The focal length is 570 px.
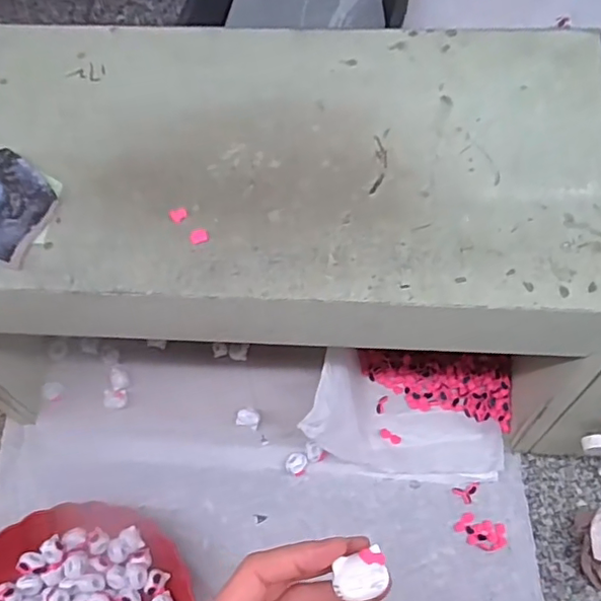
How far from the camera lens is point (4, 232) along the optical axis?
0.443m

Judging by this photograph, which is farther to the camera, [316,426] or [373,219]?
[316,426]

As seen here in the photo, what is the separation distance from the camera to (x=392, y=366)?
665 mm

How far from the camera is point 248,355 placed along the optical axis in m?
0.686

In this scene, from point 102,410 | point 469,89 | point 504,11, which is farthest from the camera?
point 504,11

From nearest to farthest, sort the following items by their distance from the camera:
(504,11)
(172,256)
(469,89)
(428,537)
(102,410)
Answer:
(172,256)
(469,89)
(428,537)
(102,410)
(504,11)

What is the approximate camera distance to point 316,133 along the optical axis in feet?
1.611

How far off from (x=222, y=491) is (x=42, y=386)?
24.9cm

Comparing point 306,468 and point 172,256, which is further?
point 306,468

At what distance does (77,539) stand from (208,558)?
13.9cm

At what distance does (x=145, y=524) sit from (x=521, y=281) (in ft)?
1.464

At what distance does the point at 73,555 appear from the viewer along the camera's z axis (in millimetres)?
558

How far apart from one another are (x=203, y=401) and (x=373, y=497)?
224 millimetres

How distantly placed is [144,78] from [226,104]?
0.082m

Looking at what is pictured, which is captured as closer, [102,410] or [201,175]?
[201,175]

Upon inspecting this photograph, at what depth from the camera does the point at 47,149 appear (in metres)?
0.496

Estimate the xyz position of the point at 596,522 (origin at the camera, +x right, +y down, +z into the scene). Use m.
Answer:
(0.306, 0.230, 0.551)

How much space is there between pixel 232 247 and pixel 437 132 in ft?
0.638

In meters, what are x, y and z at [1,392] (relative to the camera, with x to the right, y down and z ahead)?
(-0.318, 0.103, 0.608)

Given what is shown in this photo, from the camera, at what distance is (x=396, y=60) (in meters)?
0.540

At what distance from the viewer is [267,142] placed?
48.9 cm

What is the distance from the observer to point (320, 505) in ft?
1.959

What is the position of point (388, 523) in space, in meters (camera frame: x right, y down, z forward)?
(0.095, 0.242, 0.581)
